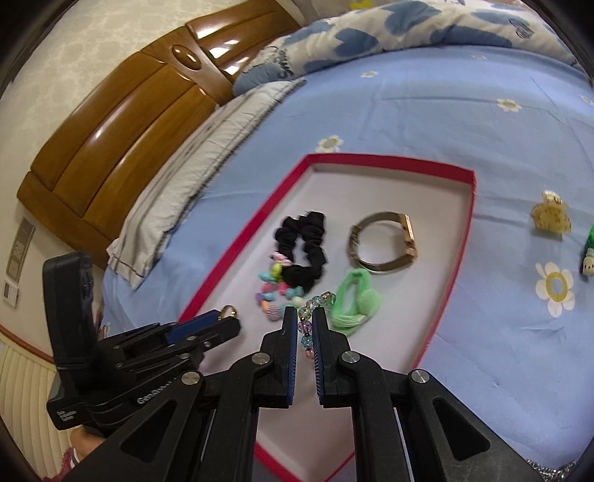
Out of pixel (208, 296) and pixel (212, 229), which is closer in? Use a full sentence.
Between pixel (208, 296) and pixel (212, 229), the lens is nearest to pixel (208, 296).
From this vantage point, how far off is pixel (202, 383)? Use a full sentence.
The picture puts pixel (202, 383) at a depth of 6.0 cm.
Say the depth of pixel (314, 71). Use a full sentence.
Pixel (314, 71) is at a depth of 59.9 cm.
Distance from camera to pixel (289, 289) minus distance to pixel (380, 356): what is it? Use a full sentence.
The depth of pixel (289, 289) exceeds that of pixel (380, 356) by 6.0 cm.
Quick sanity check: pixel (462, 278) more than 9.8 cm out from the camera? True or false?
true
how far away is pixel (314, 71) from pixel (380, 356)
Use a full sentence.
distance from pixel (380, 356) to pixel (314, 71) is roughly 83.9 cm
